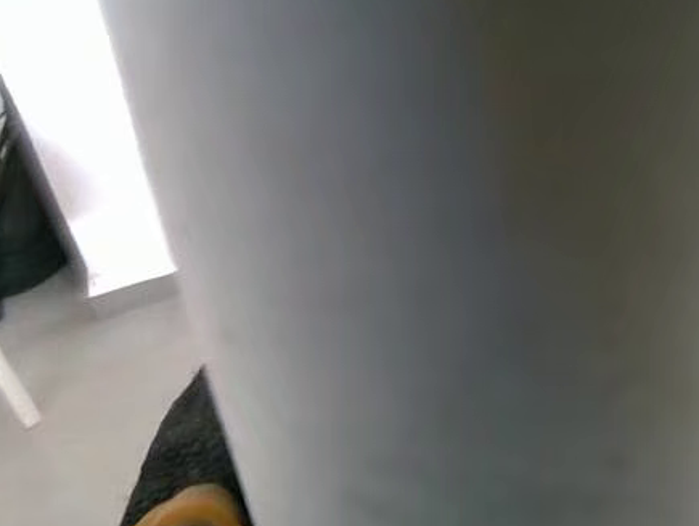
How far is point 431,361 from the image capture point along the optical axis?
0.06 metres

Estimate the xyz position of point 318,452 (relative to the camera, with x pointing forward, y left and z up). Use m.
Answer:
(0.064, 0.003, -0.018)

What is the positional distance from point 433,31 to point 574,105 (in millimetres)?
11

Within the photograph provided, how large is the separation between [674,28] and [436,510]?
1.86 inches

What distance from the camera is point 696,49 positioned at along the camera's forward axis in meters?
0.04

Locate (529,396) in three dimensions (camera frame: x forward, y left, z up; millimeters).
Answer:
(54, -15, -11)

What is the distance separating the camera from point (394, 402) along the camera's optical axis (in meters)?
0.06

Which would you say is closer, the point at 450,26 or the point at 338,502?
the point at 450,26

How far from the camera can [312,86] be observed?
4.8 cm

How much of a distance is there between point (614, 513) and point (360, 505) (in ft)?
0.08

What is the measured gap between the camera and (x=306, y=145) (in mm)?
50

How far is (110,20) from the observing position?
0.06m

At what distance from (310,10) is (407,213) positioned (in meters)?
0.02

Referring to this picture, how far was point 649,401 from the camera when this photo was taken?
2.10 inches

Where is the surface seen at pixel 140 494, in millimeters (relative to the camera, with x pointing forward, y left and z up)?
(71, 21, -24)

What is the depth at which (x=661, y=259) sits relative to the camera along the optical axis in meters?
0.05

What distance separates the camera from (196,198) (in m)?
0.06
